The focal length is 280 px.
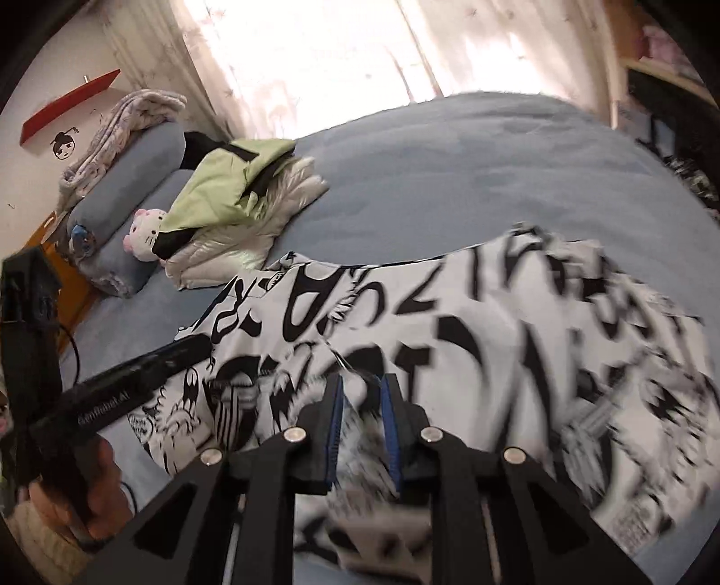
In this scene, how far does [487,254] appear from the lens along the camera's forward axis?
248mm

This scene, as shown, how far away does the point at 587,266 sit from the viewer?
201 mm

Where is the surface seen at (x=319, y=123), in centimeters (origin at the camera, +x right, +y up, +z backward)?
(-19.1, 89.8, -111.8)

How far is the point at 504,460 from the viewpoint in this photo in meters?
0.063

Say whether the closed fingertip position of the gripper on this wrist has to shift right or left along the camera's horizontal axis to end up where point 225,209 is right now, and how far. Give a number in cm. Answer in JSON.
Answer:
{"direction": "left", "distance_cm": 20.8}

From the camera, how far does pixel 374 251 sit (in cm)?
36.9

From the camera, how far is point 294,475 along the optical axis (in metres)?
0.064

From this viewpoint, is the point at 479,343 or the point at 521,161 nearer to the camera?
the point at 479,343

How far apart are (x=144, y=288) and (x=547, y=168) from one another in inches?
42.82

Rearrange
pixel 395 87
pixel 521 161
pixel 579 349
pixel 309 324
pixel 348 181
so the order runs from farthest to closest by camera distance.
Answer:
pixel 395 87
pixel 348 181
pixel 521 161
pixel 309 324
pixel 579 349

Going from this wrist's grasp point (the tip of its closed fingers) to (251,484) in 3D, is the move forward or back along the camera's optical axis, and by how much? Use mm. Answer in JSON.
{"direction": "back", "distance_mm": 74}

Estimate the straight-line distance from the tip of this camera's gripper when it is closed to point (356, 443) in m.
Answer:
0.059

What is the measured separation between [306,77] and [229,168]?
3.042ft

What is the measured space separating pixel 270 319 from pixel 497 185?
385 millimetres

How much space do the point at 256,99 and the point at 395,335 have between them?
1450mm

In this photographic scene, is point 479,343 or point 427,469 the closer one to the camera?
point 427,469

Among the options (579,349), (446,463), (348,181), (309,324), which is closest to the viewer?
(446,463)

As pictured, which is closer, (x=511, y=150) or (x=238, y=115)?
(x=511, y=150)

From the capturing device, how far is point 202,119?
110.1 cm

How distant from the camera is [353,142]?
2.388 ft

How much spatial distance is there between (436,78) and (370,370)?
4.136ft

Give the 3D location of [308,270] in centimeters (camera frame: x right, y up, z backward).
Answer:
(-5.9, 4.6, -32.0)

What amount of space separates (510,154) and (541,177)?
0.111 meters

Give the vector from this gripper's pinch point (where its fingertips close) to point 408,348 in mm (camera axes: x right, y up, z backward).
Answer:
(36, 7, -77)

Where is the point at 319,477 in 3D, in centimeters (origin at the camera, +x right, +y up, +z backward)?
(-1.1, -4.4, -6.4)

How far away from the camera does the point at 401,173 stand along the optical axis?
494 mm

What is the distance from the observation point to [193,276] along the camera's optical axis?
47.7cm
